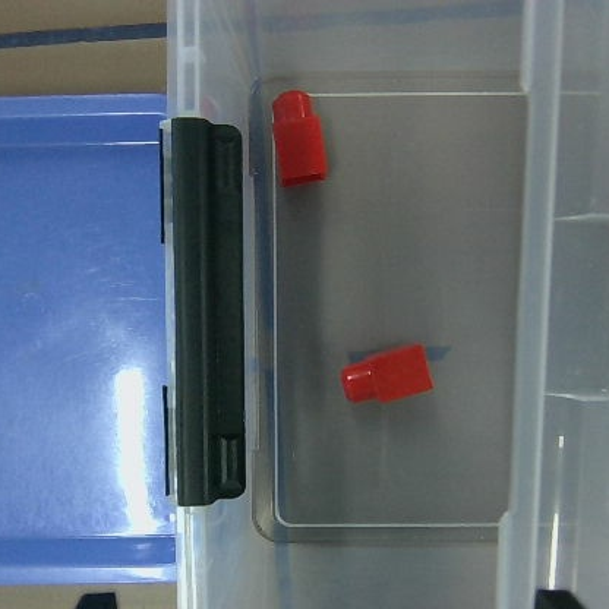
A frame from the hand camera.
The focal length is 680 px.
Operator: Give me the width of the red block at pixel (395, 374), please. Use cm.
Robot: Roughly 3.2 centimeters.
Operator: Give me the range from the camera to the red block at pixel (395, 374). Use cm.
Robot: Its depth is about 44.8 centimeters.
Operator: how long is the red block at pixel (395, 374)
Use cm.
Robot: 5.7 centimeters or so.
